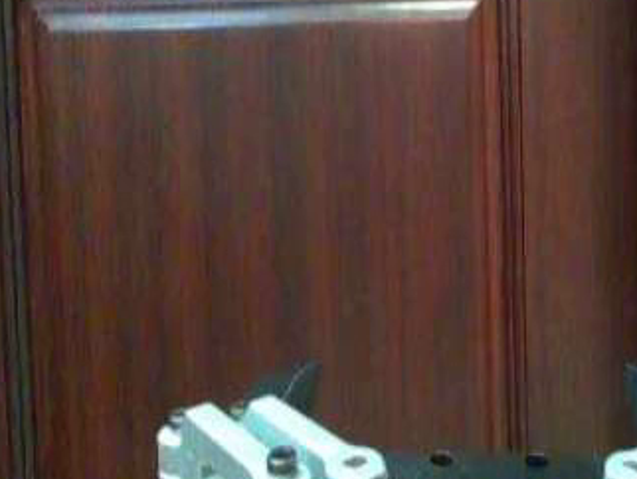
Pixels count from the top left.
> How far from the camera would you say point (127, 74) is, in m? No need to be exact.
Somewhere near 0.60 m.
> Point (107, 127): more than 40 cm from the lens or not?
yes
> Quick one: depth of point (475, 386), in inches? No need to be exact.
Estimated at 24 in.
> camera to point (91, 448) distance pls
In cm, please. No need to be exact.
Roughly 63 cm from the viewpoint.
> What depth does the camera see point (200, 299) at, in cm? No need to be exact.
61 cm or so.
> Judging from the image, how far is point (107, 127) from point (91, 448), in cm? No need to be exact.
Approximately 21 cm.
